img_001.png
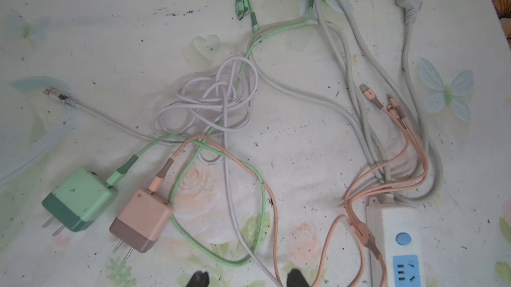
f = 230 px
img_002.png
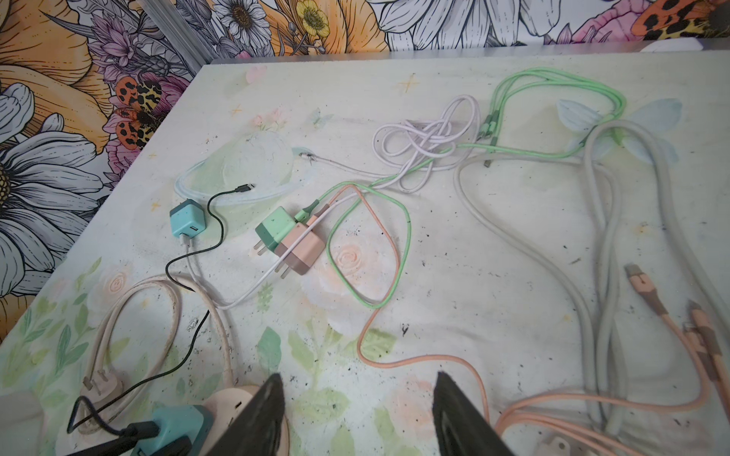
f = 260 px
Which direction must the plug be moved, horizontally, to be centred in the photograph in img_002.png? right
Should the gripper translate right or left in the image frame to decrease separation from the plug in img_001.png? left
